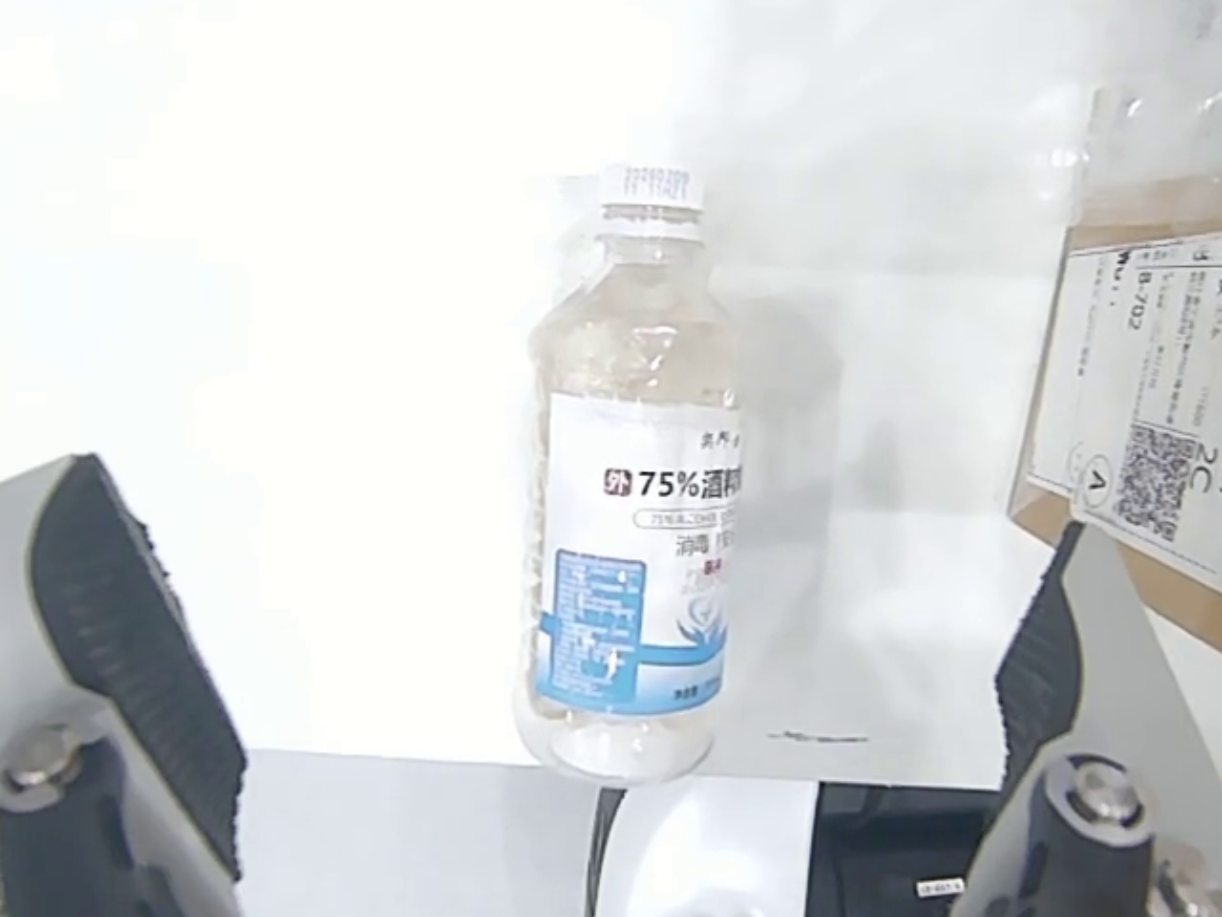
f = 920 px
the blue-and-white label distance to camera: 0.247 m.
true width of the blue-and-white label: 0.052 m.
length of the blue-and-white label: 0.088 m.
